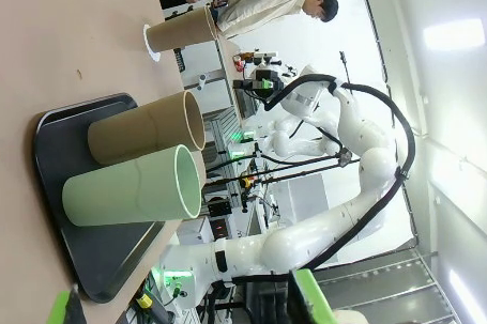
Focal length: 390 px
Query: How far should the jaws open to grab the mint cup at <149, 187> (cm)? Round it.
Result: Probably around 7 centimeters.
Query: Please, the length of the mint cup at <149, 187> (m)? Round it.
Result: Around 0.17 meters, longest side.
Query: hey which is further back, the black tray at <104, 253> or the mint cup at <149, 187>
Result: My answer is the black tray.
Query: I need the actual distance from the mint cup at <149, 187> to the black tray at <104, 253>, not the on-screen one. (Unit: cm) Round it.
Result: Just about 18 centimeters.
